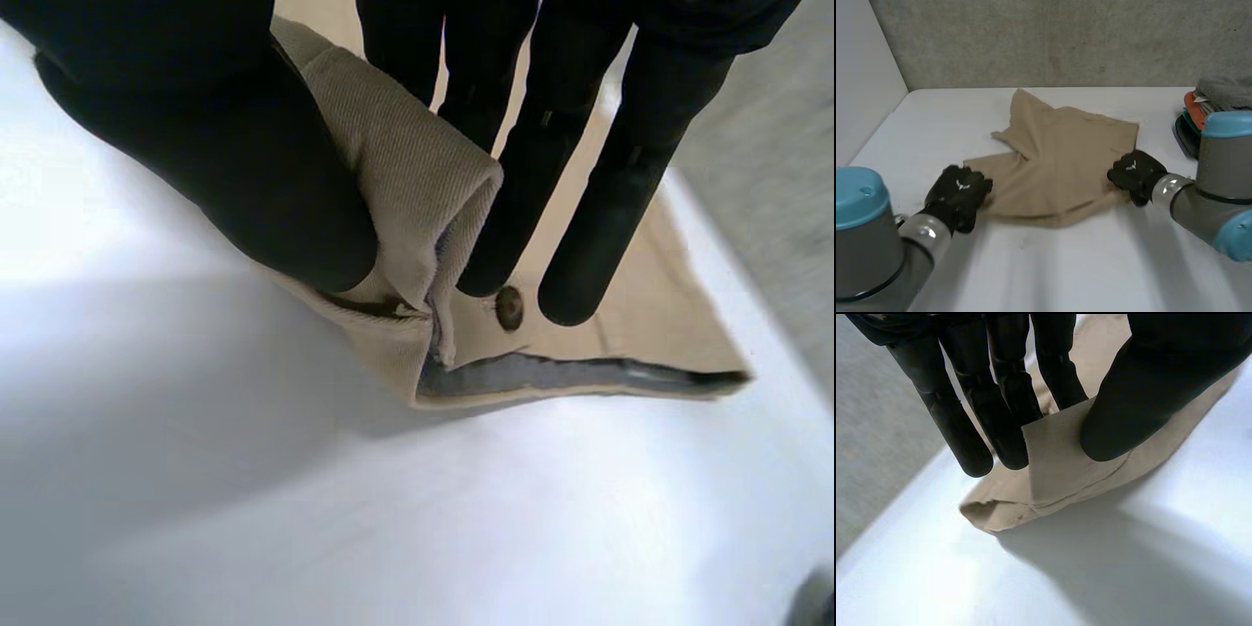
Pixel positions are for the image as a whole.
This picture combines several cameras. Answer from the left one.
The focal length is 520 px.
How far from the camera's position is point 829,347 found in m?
0.515

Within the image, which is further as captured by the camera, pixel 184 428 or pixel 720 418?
pixel 720 418

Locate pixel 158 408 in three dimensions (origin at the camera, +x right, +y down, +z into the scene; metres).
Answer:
(-0.069, 0.027, 0.138)

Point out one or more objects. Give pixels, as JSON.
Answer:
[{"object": "button", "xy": [508, 310]}]

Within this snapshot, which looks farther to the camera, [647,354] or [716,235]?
[716,235]

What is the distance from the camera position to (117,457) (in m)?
0.127

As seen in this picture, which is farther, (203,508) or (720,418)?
(720,418)

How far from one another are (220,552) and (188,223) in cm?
10.3

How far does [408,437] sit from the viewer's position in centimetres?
18.1

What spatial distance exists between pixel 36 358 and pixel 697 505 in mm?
298

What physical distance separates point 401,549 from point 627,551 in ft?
0.384

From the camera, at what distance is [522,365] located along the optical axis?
239mm

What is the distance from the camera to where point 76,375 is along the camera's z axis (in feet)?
0.428

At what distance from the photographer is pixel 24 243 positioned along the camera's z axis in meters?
0.139

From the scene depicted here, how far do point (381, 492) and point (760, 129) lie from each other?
1.923 ft

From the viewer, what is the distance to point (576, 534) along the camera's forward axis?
0.206 metres

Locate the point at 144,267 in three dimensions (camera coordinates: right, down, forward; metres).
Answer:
(-0.081, -0.013, 0.155)

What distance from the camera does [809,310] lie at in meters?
0.524
